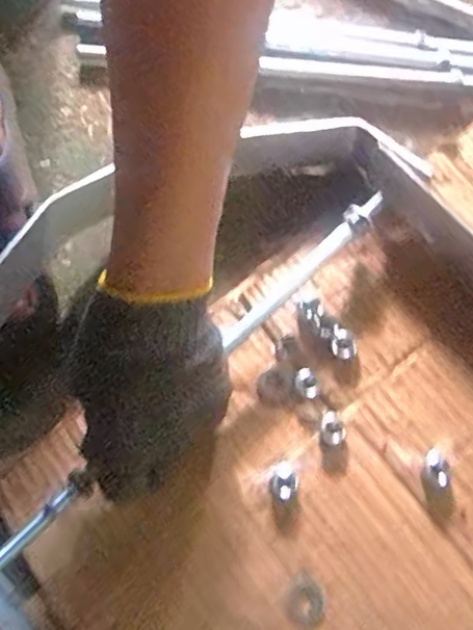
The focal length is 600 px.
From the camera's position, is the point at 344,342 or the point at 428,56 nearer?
the point at 344,342

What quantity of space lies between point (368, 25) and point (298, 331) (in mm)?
323

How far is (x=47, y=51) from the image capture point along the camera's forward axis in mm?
561

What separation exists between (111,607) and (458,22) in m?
0.58

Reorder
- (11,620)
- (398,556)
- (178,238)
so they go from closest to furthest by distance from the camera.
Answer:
(178,238) < (11,620) < (398,556)

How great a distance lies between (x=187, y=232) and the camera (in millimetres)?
331

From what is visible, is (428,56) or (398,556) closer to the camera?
(398,556)

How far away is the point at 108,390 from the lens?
398mm

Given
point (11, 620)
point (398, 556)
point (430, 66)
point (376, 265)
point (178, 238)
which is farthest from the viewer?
point (430, 66)

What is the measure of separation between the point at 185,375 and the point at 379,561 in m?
0.18

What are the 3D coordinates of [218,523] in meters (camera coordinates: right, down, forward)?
(-0.012, 0.143, 0.421)

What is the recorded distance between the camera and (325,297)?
0.47 metres

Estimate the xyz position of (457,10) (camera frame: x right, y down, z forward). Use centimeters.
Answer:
(21.3, -29.3, 55.9)

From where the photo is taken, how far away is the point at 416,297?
466 millimetres

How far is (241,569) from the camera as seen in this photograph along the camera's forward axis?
1.349 feet

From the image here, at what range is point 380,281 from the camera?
474 millimetres

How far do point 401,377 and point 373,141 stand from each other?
0.604ft

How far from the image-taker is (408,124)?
51.9 cm

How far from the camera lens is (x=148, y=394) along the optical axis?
0.40m

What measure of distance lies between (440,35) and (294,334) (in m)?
0.33

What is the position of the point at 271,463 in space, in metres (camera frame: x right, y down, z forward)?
(0.025, 0.105, 0.432)

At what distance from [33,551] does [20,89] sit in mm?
402

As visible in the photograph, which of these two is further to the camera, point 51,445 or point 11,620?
point 51,445
